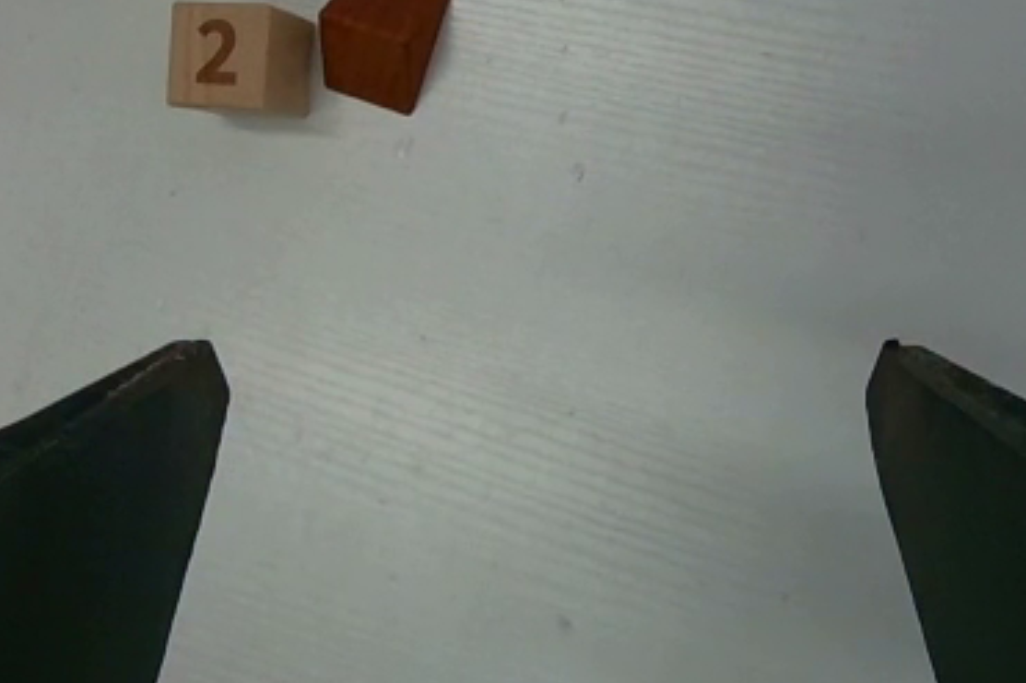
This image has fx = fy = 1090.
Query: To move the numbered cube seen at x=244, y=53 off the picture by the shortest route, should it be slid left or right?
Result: left
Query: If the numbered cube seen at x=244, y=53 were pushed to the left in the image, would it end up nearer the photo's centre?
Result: no
